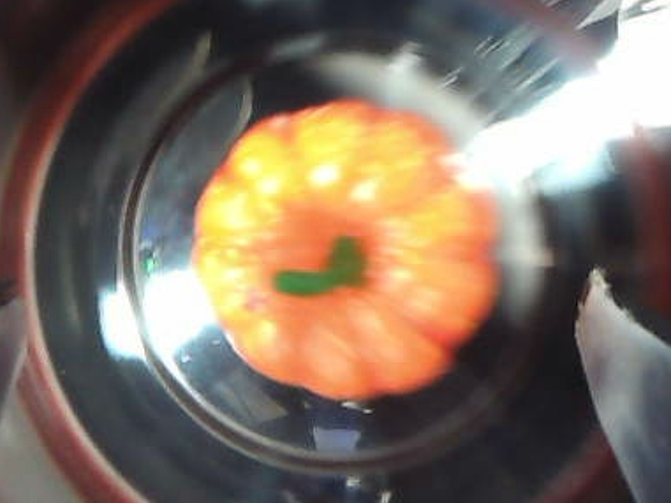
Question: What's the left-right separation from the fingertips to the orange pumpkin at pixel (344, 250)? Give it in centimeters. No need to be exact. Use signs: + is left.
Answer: -1

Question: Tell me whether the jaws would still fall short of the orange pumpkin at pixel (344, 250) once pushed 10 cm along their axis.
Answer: no

